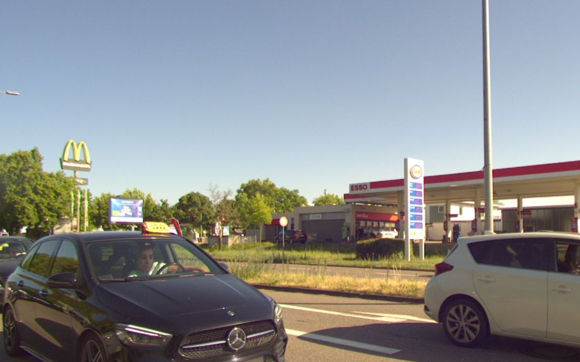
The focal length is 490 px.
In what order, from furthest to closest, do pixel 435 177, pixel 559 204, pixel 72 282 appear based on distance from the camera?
pixel 559 204 → pixel 435 177 → pixel 72 282

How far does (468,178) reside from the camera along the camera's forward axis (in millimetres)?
36518

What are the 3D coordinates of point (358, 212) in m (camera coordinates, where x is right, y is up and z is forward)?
(7.73, -3.47, 54.84)

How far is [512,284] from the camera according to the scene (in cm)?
547

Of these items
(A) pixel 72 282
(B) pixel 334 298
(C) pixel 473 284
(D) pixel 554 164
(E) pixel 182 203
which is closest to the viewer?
(A) pixel 72 282

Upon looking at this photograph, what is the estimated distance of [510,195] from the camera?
45.4 m

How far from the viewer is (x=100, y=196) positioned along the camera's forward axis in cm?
8267

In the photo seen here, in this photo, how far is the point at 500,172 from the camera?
34559 mm

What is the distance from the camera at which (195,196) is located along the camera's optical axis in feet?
247

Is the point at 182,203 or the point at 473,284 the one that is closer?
the point at 473,284

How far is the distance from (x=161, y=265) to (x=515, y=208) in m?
57.3

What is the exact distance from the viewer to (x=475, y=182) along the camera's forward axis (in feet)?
118

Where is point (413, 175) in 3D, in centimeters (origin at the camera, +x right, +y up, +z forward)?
(797, 39, 3099)

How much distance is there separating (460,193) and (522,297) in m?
40.2

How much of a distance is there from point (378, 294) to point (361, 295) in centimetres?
40

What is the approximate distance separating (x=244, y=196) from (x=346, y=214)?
1142 inches

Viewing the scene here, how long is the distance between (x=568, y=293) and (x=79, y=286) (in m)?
5.05

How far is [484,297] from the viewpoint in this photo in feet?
18.7

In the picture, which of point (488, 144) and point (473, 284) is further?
point (488, 144)

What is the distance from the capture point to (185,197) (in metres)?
75.8

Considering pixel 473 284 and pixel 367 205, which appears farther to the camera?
pixel 367 205

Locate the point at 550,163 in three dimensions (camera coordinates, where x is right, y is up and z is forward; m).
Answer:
(17.76, 1.24, 31.84)

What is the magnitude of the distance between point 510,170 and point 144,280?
111 ft
